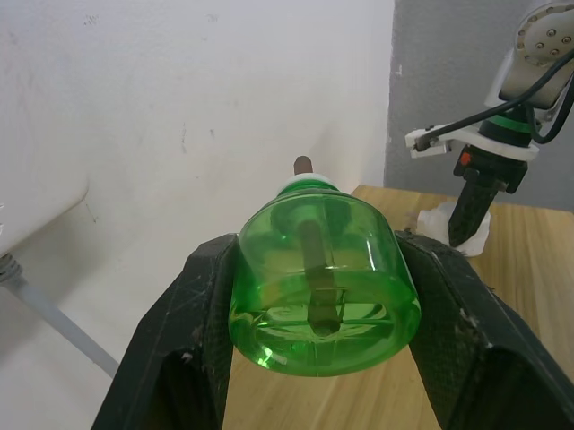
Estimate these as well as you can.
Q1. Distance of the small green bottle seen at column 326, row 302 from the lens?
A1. 2.9 inches.

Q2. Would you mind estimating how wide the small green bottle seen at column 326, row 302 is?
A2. 1.5 inches.

